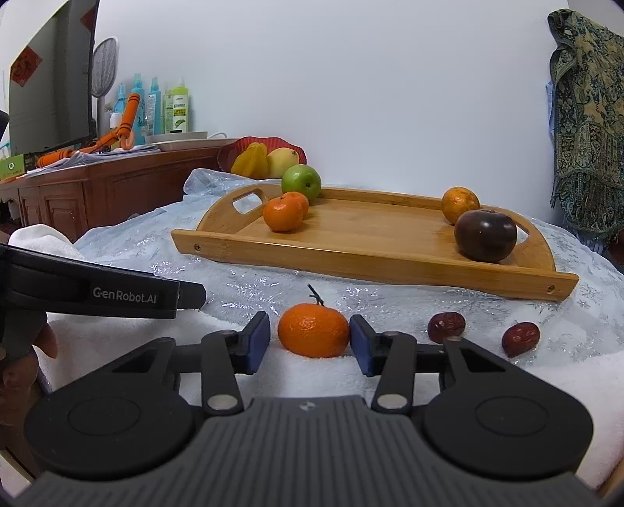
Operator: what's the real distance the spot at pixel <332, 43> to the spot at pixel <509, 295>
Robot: 769 mm
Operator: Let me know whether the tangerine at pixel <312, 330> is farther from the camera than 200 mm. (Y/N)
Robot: N
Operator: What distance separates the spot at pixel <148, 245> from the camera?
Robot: 307 mm
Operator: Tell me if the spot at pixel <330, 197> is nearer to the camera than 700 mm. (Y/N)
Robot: Y
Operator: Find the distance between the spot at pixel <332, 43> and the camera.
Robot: 658 mm
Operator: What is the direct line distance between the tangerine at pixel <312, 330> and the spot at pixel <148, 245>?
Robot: 264 mm
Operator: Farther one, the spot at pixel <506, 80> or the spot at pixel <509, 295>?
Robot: the spot at pixel <506, 80>
